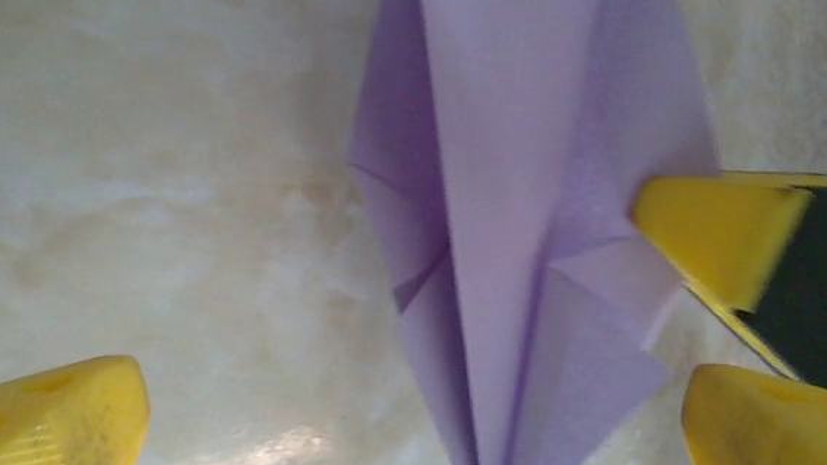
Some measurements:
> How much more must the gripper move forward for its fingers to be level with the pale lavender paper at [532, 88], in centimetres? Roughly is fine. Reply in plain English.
The pale lavender paper lies ahead of the gripper tips, along the gripper axis, by 8 cm.
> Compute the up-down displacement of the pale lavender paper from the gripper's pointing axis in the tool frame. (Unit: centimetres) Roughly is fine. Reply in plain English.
The TCP, moving up or down in the tool frame to center on the pale lavender paper, needs to go 3 cm up.
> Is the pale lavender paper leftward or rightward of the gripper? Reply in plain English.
The lateral correction needed for the pale lavender paper is to the right.
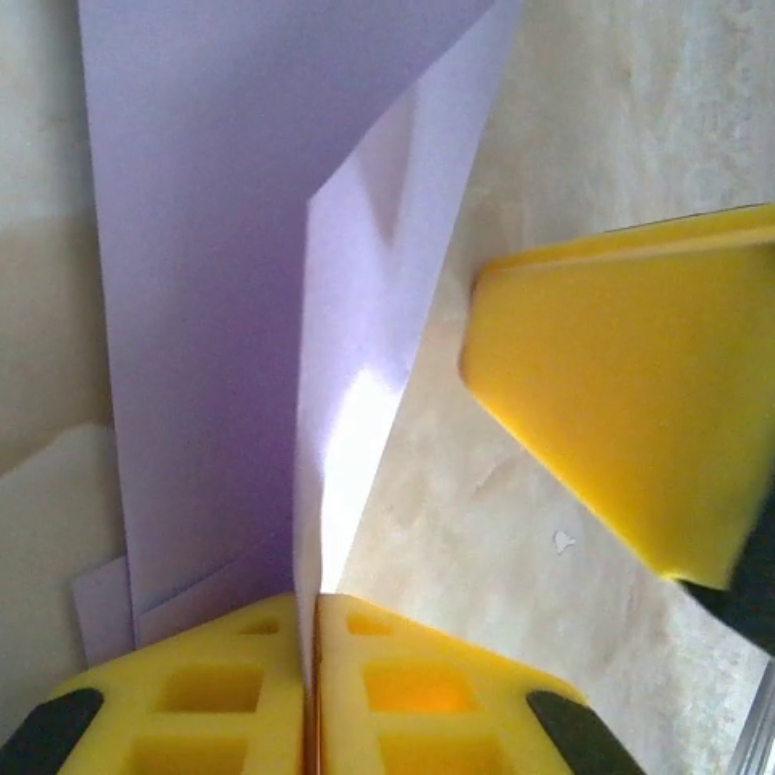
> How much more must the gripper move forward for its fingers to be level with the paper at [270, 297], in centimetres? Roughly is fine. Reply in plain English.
The paper at [270, 297] lies ahead of the gripper tips, along the gripper axis, by 2 cm.
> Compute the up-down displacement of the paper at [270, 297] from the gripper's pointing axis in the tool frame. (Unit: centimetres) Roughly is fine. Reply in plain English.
The TCP, moving up or down in the tool frame to center on the paper at [270, 297], needs to go 4 cm up.
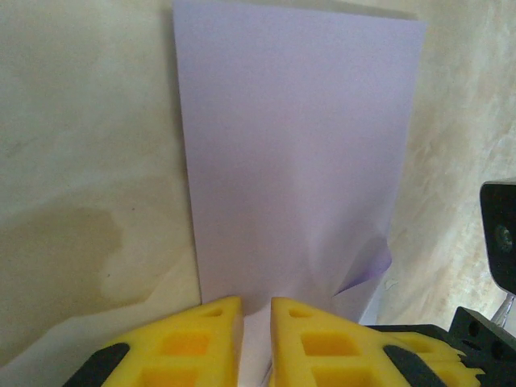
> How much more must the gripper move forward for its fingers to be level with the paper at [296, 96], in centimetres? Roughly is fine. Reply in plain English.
The paper at [296, 96] lies ahead of the gripper tips, along the gripper axis, by 2 cm.
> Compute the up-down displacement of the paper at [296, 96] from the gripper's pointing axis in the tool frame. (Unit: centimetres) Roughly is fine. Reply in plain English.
The TCP, moving up or down in the tool frame to center on the paper at [296, 96], needs to go 6 cm up.
